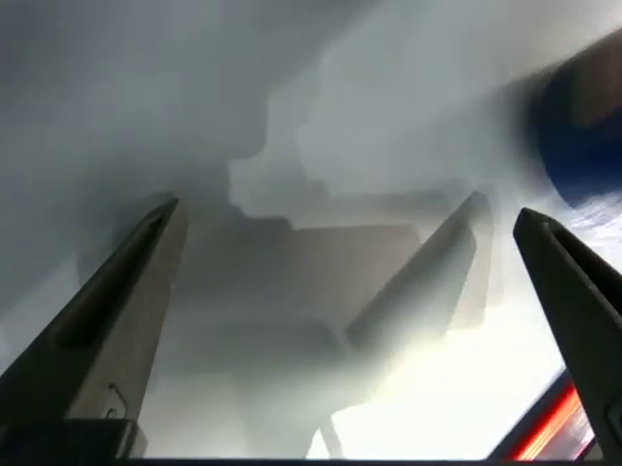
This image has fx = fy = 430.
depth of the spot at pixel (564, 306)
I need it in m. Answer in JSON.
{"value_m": 0.099}
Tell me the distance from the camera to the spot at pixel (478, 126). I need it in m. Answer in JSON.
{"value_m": 0.136}
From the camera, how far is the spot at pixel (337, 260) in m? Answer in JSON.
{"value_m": 0.130}
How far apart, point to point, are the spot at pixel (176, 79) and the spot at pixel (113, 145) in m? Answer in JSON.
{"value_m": 0.026}
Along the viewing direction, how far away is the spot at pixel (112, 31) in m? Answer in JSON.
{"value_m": 0.123}
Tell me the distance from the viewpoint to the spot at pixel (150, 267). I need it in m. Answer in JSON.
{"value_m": 0.101}
